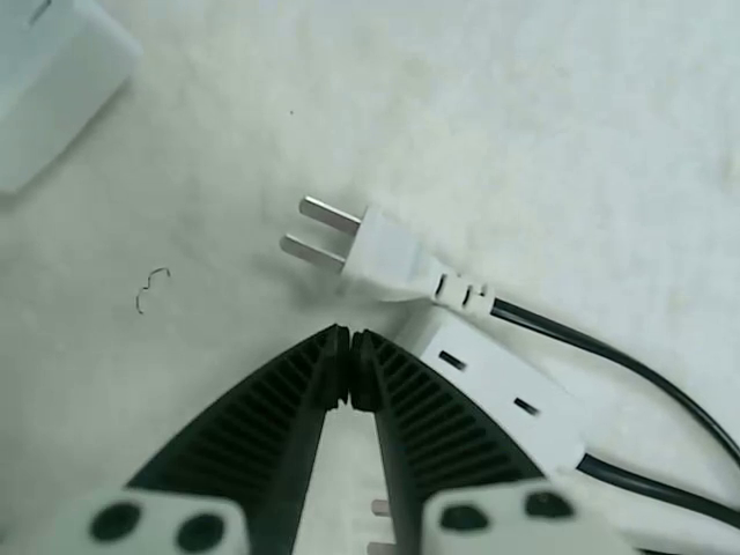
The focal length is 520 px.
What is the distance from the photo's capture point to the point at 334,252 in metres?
0.143

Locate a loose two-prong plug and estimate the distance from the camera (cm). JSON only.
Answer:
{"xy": [383, 256], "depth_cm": 12.8}

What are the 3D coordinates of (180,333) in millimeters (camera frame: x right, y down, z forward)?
(-54, 15, 143)

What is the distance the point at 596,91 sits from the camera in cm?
14.2

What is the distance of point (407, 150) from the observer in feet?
0.464

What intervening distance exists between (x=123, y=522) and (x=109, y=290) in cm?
8.6

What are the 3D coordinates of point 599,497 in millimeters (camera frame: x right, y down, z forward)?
(64, 64, 152)

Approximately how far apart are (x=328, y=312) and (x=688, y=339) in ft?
0.335

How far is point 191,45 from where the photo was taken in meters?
0.137

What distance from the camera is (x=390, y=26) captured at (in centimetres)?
13.9

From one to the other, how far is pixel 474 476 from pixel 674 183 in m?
0.107

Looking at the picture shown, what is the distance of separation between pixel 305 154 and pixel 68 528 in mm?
100

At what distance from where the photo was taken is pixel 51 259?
0.139m

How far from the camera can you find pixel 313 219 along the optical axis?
141 mm

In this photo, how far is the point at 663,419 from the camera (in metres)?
0.151
